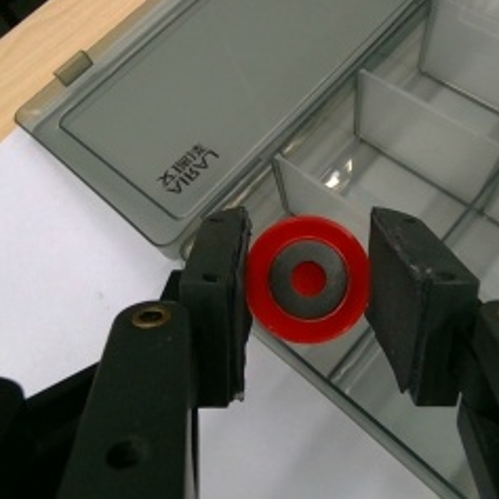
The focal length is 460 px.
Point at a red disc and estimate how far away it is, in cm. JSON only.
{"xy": [297, 329], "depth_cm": 9.2}
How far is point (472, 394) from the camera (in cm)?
7.3
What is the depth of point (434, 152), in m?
0.18
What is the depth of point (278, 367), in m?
0.17
